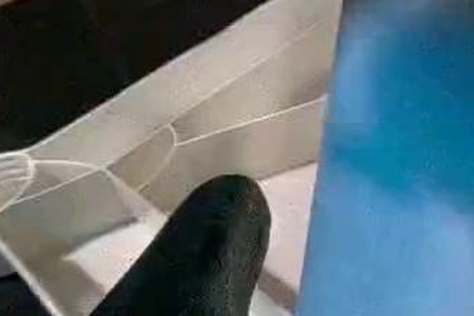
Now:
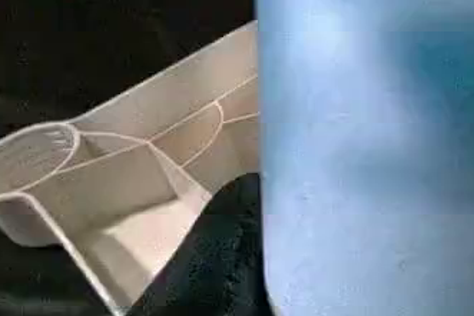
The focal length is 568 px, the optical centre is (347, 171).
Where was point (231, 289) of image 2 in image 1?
on the gripper
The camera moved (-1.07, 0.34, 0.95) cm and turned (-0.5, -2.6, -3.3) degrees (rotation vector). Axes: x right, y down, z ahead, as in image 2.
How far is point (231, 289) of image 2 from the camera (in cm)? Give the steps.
Same point in image 1: it moves with the camera, so can't triangulate
Depth: about 7.2 cm
